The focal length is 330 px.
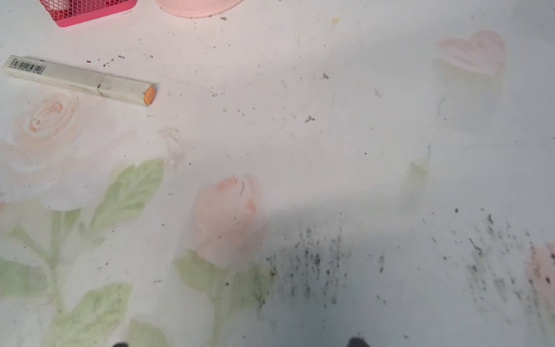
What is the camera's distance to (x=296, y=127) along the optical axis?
20.6 cm

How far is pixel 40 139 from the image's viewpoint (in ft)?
0.691

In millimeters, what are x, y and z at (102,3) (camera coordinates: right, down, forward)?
(-142, -129, 247)

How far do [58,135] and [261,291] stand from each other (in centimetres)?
17.0

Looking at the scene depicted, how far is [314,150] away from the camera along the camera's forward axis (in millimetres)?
200

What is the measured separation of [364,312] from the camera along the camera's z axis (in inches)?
6.46

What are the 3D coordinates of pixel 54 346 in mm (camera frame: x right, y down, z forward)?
(-115, 84, 159)

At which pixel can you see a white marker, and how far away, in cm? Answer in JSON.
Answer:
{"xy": [82, 81], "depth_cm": 22.1}

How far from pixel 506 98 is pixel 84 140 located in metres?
0.259

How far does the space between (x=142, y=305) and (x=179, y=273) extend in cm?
2.4

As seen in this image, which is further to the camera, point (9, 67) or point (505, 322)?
point (9, 67)

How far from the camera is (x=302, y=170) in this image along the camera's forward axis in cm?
19.4

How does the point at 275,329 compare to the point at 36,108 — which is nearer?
the point at 275,329

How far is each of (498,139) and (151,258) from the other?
0.197 m

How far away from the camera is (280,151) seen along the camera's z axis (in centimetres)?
20.0

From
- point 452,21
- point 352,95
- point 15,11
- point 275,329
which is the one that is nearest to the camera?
point 275,329

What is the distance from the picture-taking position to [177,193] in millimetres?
191

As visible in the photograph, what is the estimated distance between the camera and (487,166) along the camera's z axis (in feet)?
0.630
